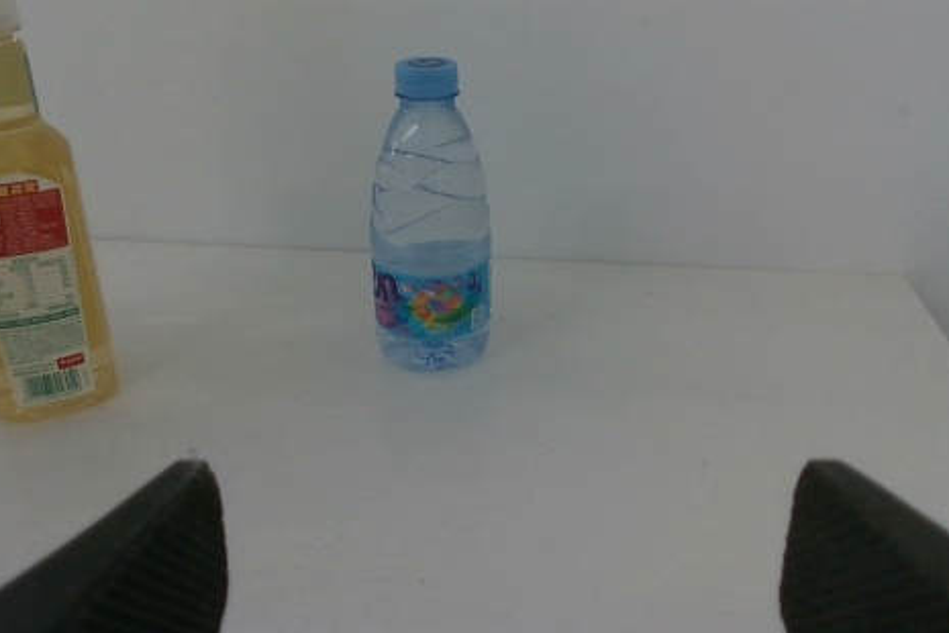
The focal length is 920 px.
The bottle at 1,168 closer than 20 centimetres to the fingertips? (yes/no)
No.
